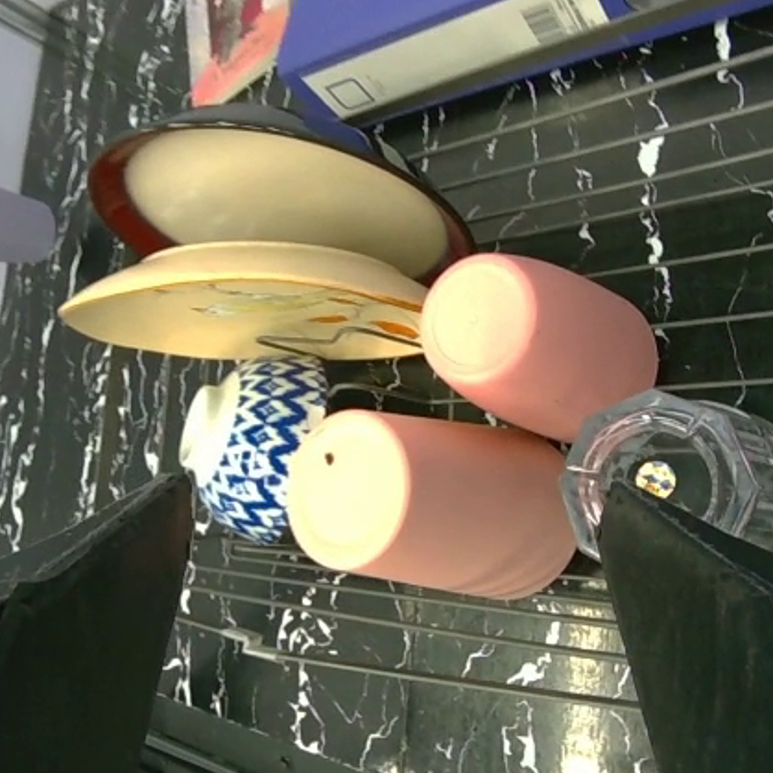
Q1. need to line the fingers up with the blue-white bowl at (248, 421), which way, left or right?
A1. Left.

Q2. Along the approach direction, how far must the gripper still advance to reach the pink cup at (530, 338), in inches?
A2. Approximately 4.2in.

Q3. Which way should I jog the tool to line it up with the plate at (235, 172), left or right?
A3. Left.

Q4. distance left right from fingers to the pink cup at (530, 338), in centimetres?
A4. 5.1cm right.

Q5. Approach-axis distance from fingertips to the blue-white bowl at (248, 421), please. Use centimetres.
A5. Approximately 15.9cm.

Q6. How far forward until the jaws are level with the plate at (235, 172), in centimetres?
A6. Approximately 21.7cm.

